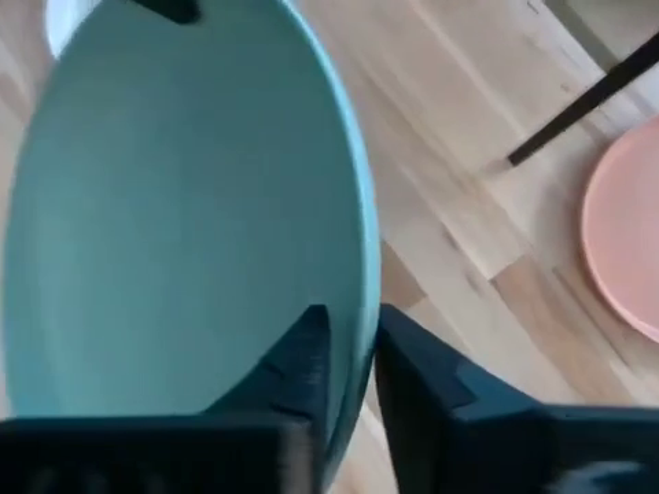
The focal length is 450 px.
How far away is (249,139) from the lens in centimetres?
13.8

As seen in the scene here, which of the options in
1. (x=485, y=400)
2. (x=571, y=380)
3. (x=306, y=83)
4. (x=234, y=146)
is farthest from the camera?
(x=571, y=380)

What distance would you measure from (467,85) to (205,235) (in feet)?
0.948

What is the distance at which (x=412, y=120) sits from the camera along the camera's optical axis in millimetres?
362

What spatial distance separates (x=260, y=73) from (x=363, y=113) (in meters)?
0.249

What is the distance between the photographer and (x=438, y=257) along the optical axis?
0.352 meters

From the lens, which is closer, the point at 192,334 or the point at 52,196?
the point at 192,334

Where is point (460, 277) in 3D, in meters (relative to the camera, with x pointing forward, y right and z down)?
(0.350, 0.101, 0.024)

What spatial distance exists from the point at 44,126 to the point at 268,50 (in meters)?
0.118

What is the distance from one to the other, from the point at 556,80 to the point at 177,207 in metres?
0.332

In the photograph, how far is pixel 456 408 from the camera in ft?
0.201

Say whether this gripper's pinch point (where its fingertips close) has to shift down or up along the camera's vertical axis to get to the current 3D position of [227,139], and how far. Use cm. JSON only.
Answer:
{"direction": "up", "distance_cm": 5.4}

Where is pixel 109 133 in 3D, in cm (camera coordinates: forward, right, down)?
(17.2, -8.7, -4.5)

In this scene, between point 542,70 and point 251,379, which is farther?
point 542,70

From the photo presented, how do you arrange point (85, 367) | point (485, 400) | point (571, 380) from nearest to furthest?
1. point (485, 400)
2. point (85, 367)
3. point (571, 380)

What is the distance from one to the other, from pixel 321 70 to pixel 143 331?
0.398 feet

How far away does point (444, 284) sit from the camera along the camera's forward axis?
35.0 cm

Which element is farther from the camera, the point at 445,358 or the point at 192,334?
the point at 192,334

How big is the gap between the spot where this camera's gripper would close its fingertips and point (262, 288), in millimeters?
40

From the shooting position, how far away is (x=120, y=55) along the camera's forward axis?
16.0 centimetres

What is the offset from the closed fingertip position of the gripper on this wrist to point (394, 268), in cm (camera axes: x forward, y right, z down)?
(24.3, 4.5, -0.2)

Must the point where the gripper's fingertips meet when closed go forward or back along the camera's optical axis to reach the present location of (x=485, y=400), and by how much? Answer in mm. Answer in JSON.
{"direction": "back", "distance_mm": 46}

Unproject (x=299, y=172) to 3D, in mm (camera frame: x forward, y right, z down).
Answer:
(121, -8, -20)

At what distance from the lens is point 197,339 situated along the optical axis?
157mm

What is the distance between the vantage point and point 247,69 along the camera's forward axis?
0.431 ft

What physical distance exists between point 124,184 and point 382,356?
132 mm

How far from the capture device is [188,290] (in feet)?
0.527
